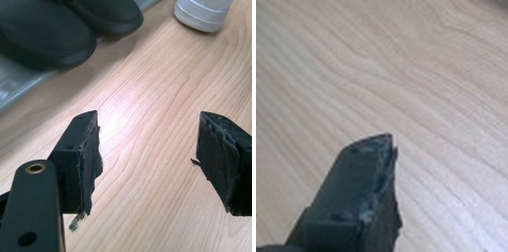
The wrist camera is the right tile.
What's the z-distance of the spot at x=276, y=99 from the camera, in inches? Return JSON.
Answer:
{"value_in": 12.8}
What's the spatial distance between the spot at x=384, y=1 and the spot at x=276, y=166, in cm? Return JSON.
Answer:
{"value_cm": 13.9}
